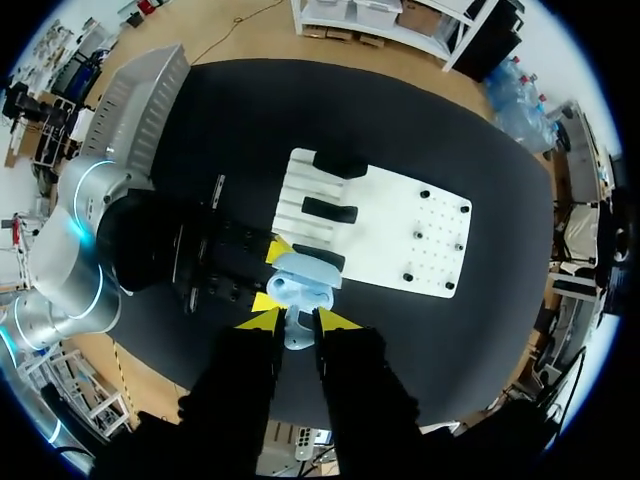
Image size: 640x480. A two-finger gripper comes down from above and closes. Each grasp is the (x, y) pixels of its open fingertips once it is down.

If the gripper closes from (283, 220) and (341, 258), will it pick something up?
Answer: No

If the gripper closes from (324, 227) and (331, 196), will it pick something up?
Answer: Yes

